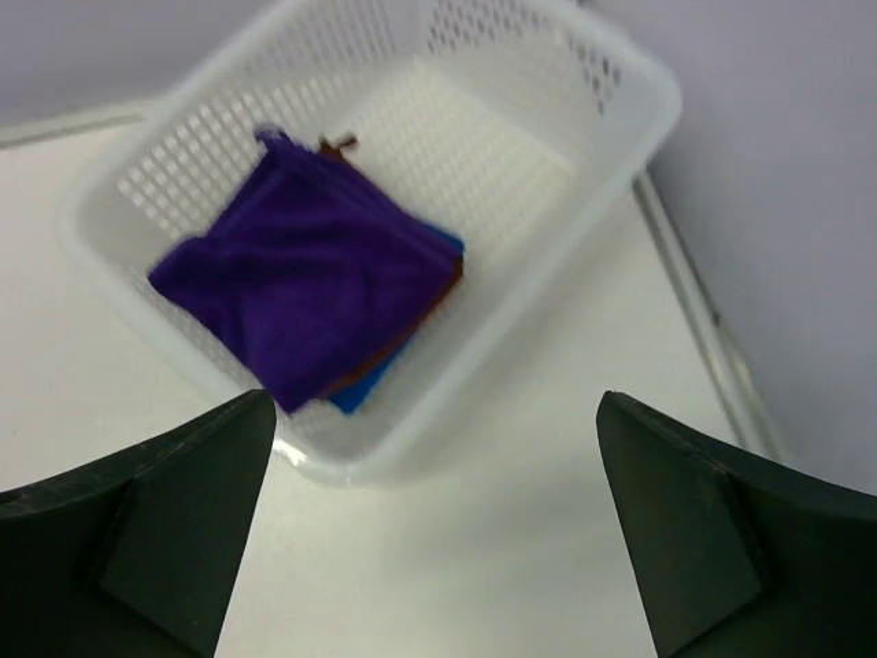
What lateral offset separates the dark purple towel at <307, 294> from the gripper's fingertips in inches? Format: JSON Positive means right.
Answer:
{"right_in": -3.1}
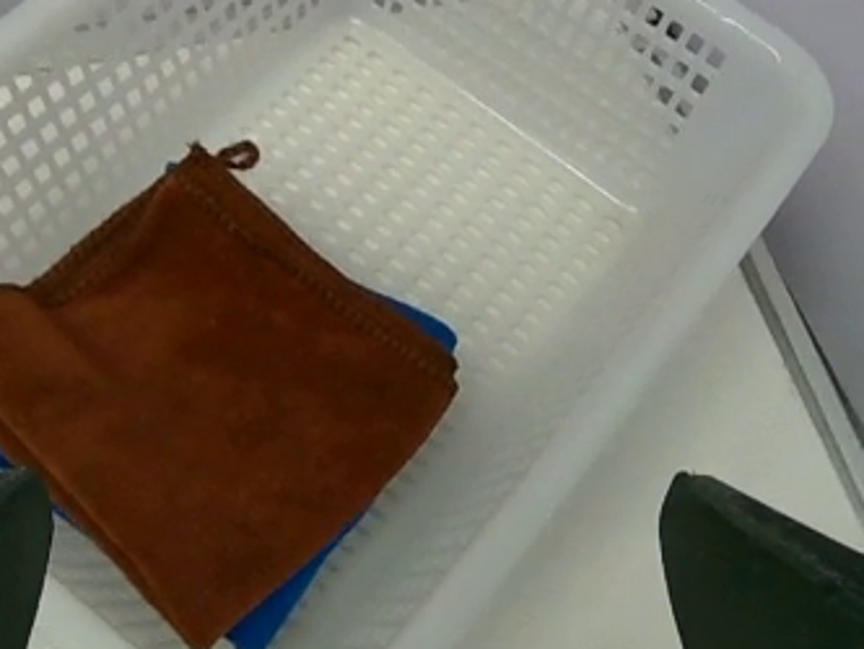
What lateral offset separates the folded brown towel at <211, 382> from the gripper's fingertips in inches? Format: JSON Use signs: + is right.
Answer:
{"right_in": -2.0}
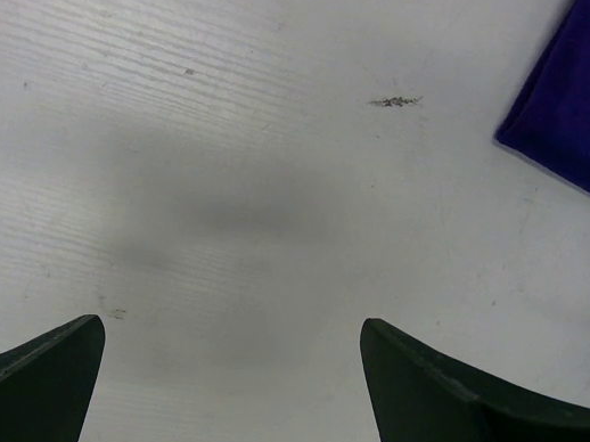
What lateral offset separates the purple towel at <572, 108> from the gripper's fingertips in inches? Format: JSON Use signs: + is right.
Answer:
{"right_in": 7.2}
